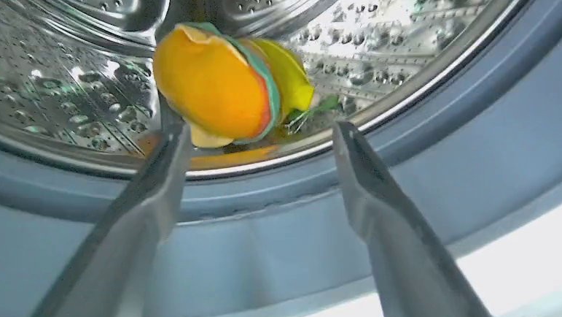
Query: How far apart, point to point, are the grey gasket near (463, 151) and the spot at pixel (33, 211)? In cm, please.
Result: About 20.4 cm.
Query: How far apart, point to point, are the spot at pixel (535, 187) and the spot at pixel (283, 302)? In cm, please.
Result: About 12.3 cm.
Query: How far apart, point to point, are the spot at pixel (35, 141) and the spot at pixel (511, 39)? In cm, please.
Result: About 25.1 cm.
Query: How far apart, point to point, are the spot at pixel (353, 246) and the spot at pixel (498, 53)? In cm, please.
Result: About 13.2 cm.
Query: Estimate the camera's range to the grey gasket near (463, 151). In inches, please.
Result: About 7.5 in.
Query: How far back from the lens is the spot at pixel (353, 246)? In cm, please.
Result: About 18.5 cm.
